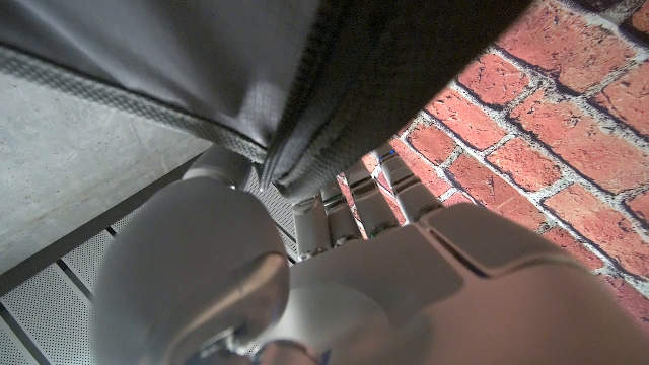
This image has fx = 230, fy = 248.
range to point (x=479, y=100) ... 0.377 m
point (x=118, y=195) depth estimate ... 1.159 m
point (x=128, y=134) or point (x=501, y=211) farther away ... Point (x=128, y=134)
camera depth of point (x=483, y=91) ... 0.366 m
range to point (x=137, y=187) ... 1.230 m
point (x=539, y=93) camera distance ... 0.327 m
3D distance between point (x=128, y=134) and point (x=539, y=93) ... 1.365 m
